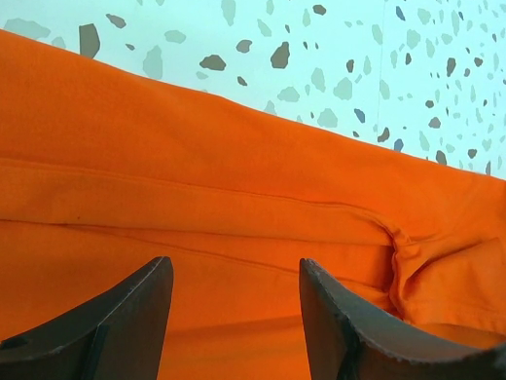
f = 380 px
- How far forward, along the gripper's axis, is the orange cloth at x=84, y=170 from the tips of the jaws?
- 6.9 centimeters.
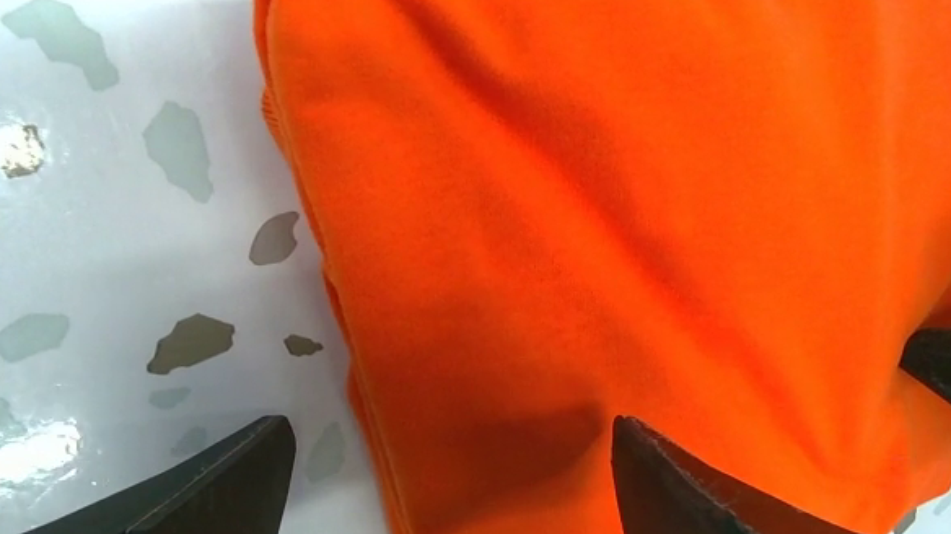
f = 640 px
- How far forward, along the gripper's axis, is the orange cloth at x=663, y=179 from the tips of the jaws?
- 3.9 centimeters.
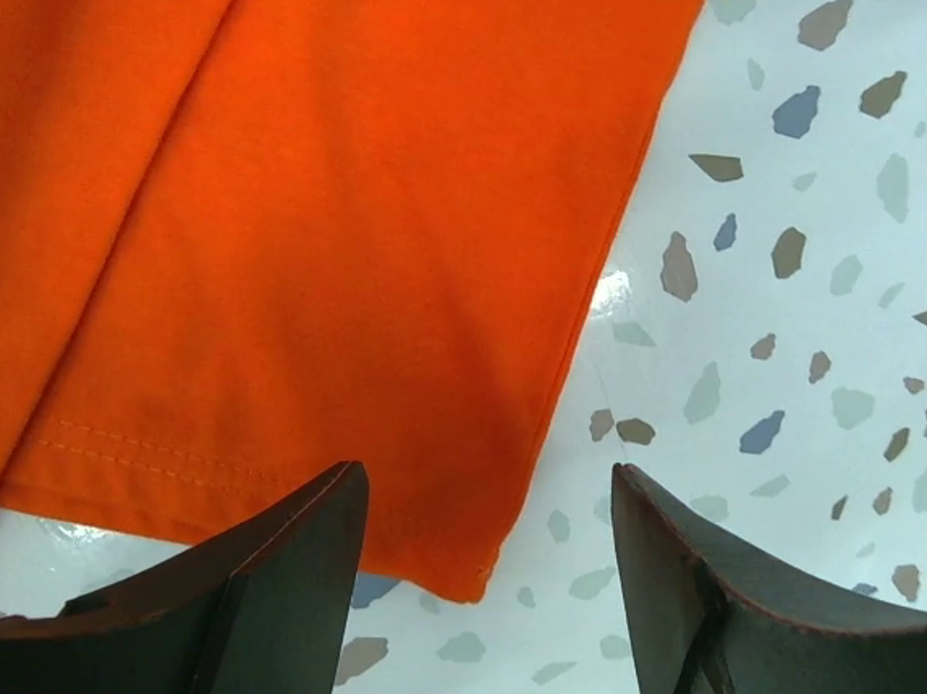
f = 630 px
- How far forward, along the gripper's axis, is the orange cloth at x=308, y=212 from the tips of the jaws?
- 5.4 centimeters.
